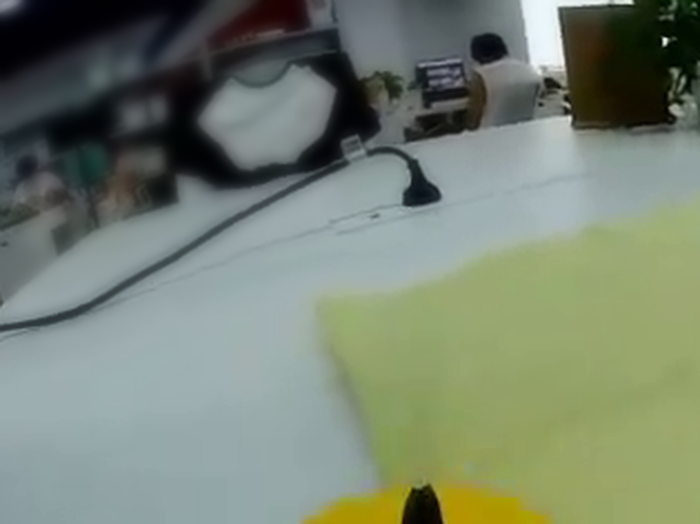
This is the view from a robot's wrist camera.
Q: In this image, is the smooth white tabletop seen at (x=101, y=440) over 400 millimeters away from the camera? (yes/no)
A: no
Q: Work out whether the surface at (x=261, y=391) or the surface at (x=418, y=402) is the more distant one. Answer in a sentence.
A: The surface at (x=261, y=391) lies farther out.
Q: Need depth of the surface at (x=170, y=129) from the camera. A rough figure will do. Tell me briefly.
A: Approximately 982 millimeters.
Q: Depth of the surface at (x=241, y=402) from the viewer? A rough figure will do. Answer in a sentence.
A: Its depth is about 187 millimeters.
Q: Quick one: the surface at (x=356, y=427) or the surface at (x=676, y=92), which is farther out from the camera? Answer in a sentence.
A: The surface at (x=676, y=92) is deeper.
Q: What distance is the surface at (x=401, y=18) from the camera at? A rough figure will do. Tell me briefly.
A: Around 4838 millimeters.
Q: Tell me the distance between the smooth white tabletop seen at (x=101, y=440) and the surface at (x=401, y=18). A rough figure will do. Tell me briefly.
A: About 5508 millimeters apart.
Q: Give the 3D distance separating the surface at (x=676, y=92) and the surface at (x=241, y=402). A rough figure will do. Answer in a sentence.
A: That's roughly 955 millimeters.
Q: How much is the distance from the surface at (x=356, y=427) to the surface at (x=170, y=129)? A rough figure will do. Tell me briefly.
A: Close to 992 millimeters.
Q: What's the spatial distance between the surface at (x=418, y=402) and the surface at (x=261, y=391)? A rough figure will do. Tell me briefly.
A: Close to 72 millimeters.
